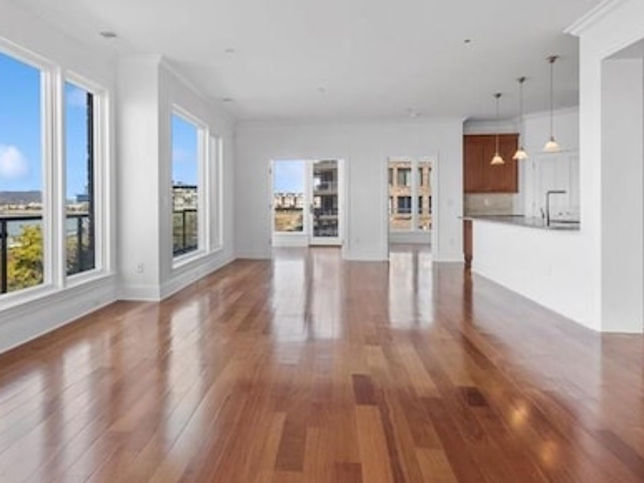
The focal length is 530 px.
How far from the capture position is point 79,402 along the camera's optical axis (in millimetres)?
2981

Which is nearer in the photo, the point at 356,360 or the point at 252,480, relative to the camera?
the point at 252,480

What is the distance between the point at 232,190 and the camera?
10396 millimetres

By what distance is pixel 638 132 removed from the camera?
4777 mm

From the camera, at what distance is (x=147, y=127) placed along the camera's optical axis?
589 cm

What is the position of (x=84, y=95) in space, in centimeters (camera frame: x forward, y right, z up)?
(544, -260, 159)

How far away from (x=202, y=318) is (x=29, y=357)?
1.69 metres

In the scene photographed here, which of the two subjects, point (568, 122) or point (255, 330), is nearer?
point (255, 330)

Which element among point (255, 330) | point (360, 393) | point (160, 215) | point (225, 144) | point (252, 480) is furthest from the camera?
point (225, 144)

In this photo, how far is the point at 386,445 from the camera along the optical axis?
8.47ft

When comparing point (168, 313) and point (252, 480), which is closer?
point (252, 480)

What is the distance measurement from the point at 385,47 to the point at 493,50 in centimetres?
124

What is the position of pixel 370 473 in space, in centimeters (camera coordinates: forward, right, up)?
(231, 19, -97)

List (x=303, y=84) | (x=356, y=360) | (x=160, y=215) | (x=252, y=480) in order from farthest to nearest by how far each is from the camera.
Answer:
(x=303, y=84)
(x=160, y=215)
(x=356, y=360)
(x=252, y=480)

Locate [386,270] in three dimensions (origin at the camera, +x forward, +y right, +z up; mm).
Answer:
(9012, 1059, -470)

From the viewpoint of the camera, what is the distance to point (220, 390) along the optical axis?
127 inches

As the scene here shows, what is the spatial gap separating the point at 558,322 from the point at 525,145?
6.29m

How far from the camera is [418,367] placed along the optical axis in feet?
12.5

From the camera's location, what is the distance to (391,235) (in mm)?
13620

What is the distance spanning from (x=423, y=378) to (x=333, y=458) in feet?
4.24

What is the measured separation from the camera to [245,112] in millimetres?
9464

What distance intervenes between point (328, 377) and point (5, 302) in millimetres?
2676

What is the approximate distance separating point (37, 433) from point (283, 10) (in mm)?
3665
